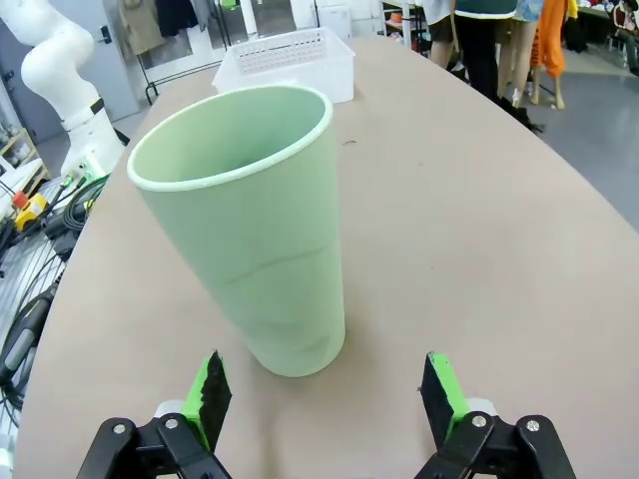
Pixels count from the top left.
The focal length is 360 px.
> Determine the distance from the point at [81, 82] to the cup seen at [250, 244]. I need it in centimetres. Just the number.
81.5
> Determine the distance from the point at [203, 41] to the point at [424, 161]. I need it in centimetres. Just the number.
377.0
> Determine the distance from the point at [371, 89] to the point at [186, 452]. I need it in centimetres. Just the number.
58.0
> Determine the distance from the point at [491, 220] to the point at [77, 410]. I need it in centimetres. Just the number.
38.5
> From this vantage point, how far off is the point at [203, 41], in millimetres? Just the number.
3194
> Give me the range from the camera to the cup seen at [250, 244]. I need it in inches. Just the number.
5.1
